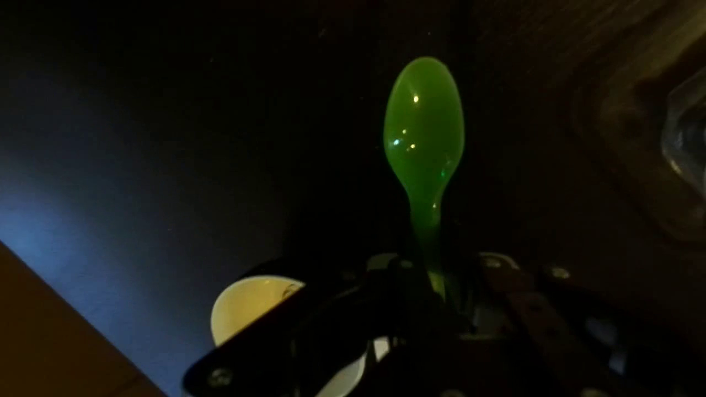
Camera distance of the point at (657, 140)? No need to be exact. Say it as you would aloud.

Twenty-three centimetres.

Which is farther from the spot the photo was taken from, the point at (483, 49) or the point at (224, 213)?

The point at (224, 213).

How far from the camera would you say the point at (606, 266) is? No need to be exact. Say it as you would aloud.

Twenty-seven centimetres.

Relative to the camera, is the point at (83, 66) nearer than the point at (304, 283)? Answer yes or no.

No.

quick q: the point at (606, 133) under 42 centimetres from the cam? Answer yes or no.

Yes.

